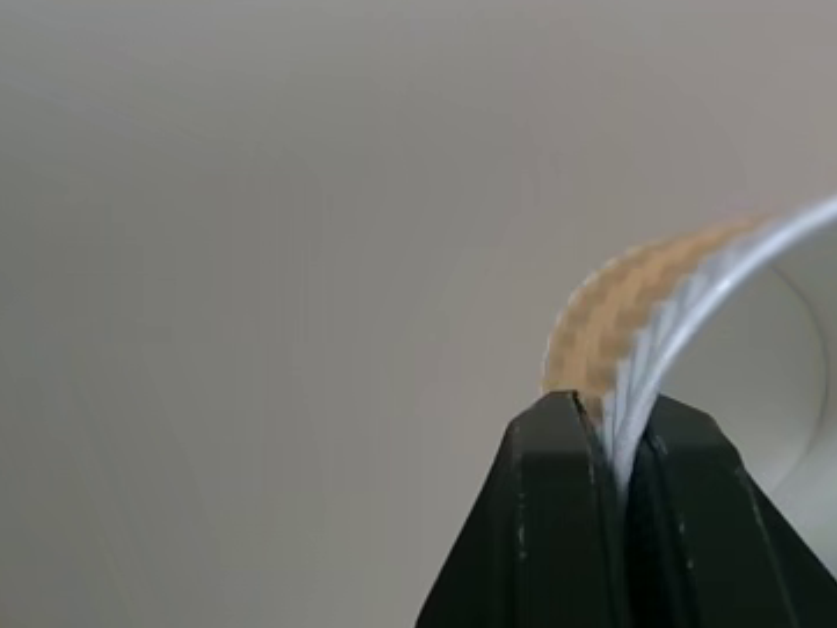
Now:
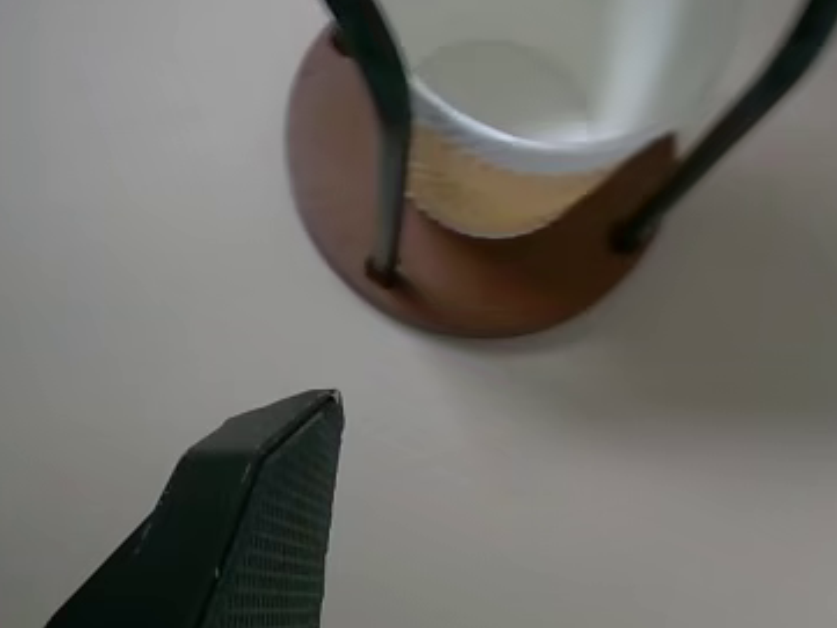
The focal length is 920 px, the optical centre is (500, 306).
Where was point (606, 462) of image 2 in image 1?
out of view
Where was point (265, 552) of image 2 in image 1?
on the gripper
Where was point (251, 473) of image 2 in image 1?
on the gripper
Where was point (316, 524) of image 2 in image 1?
on the gripper
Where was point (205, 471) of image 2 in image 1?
on the gripper
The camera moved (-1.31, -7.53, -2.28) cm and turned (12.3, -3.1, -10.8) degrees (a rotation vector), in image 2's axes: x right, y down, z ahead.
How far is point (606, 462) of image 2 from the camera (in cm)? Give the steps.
In image 1: out of view, so can't triangulate
Depth ≈ 24.2 cm
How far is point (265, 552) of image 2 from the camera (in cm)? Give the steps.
In image 1: it moves with the camera, so can't triangulate
Depth ≈ 7.4 cm
